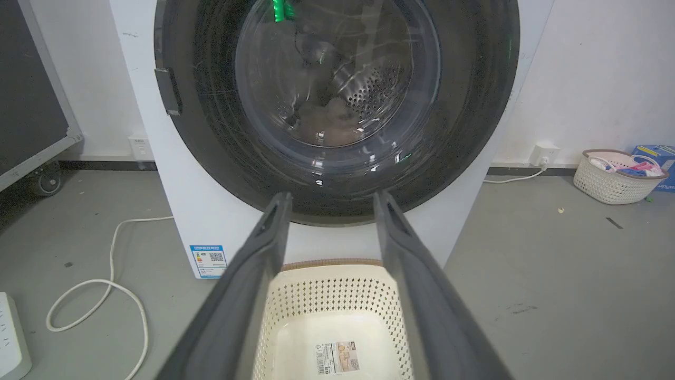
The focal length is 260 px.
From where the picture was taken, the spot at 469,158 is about 42 centimetres away.
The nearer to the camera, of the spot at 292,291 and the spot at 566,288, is the spot at 292,291.
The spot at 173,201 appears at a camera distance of 48 centimetres.
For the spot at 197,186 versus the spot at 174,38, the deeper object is the spot at 197,186.
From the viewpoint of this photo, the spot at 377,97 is 44 centimetres away.
